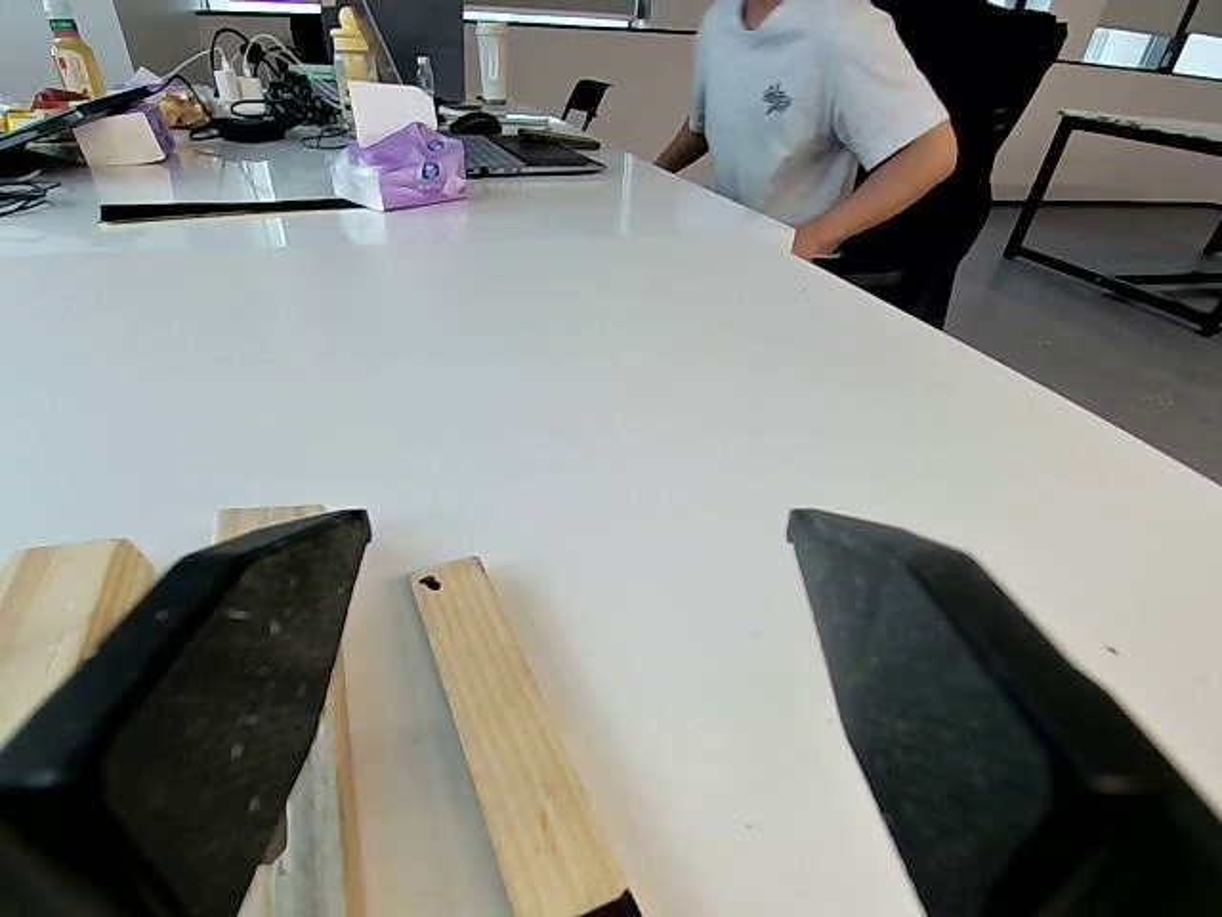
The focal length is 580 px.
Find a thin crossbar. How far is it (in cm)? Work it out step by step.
Location: (506, 746)
Endpoints: (466, 770), (556, 731)
Size in the image = sqrt((556 - 466)**2 + (770 - 731)**2) = 98 px
Actual size ~ 2.3 cm
Depth = focal length * actual size / size in the image = 580 * 2.3 / 98 = 13.6 cm
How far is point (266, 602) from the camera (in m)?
0.073
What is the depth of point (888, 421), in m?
0.296
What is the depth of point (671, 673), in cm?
17.5
